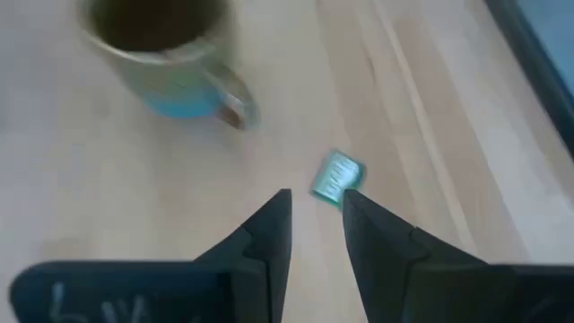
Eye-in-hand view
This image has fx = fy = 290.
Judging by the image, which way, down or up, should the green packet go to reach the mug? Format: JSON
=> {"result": "up"}
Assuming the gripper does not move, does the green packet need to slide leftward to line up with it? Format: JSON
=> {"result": true}
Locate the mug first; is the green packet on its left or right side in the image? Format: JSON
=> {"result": "right"}
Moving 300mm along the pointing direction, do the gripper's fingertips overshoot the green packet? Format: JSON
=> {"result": true}
